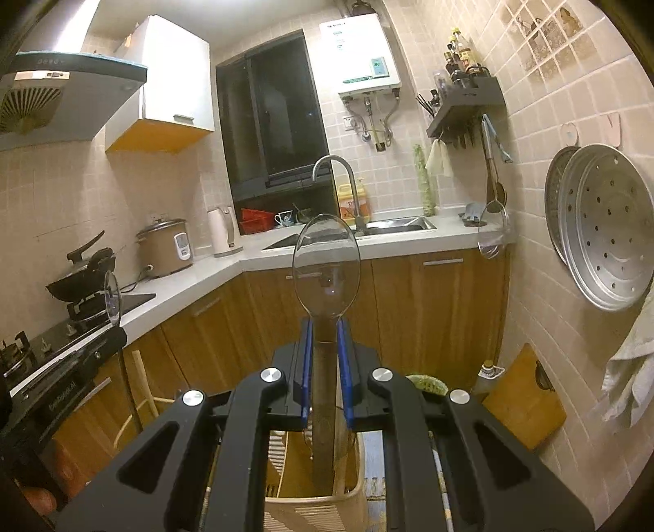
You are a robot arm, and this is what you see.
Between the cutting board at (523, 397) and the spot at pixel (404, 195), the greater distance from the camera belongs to the spot at pixel (404, 195).
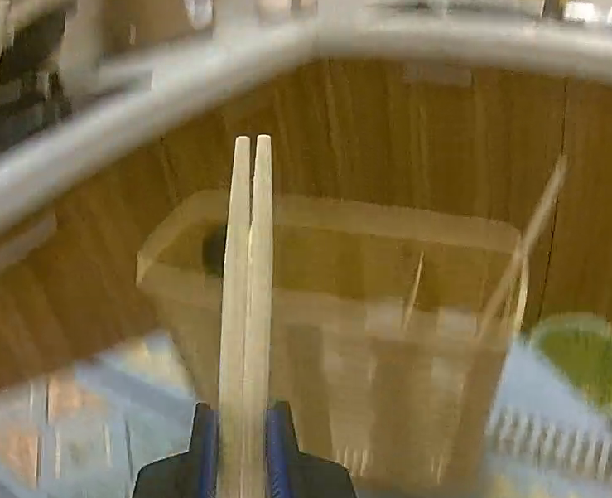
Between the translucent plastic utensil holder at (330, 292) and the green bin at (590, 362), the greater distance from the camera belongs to the green bin.
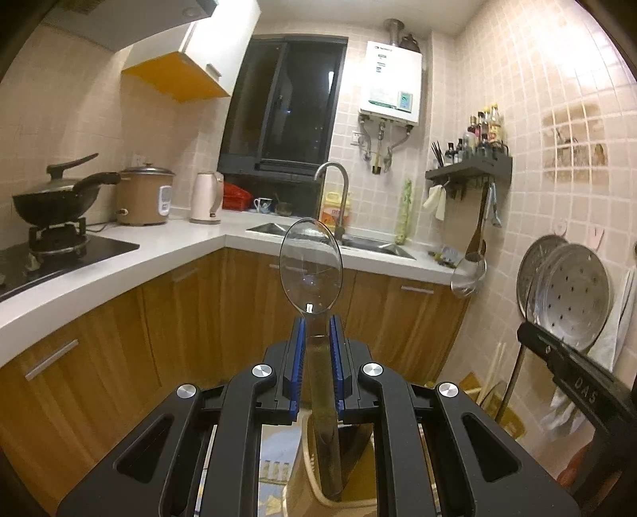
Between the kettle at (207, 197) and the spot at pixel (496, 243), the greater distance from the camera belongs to the kettle at (207, 197).
